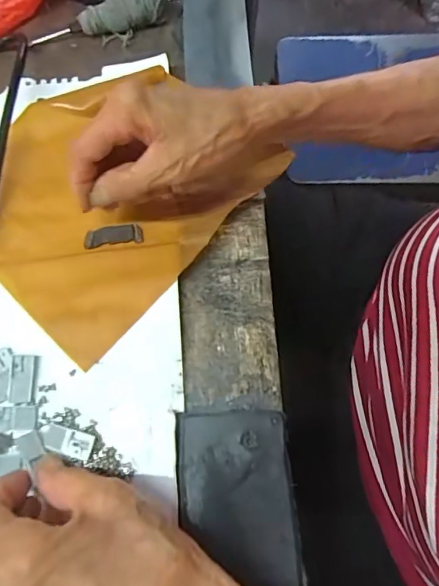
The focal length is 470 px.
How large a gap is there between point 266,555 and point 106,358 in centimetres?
13.3

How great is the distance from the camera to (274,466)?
0.258 meters

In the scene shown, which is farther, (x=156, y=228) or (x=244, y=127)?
(x=156, y=228)

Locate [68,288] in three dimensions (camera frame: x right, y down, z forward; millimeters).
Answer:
(-96, -3, 293)

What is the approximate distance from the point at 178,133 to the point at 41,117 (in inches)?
5.73

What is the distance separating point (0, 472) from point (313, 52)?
1130 mm

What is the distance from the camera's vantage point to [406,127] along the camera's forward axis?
1.034 ft

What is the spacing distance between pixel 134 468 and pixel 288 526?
0.086 metres

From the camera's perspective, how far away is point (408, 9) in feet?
4.314

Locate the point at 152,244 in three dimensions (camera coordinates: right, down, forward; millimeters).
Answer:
(-44, -32, 304)

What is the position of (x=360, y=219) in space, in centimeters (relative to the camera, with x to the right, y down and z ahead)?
(11.7, -6.2, 39.5)

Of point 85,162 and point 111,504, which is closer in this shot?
point 111,504

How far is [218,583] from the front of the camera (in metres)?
0.196

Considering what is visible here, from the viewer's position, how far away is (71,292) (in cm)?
29.2

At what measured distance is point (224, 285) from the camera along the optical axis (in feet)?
0.994

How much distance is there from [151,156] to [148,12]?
0.187 m

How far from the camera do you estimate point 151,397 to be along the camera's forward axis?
0.275m

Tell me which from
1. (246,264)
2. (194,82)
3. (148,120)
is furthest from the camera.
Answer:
(194,82)

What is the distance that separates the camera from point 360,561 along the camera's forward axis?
1.253ft

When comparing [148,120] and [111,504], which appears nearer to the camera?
[111,504]

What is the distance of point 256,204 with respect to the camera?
0.322m

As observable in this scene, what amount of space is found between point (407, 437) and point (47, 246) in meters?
0.247

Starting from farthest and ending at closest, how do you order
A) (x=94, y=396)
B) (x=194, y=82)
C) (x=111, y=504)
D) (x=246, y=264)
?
1. (x=194, y=82)
2. (x=246, y=264)
3. (x=94, y=396)
4. (x=111, y=504)
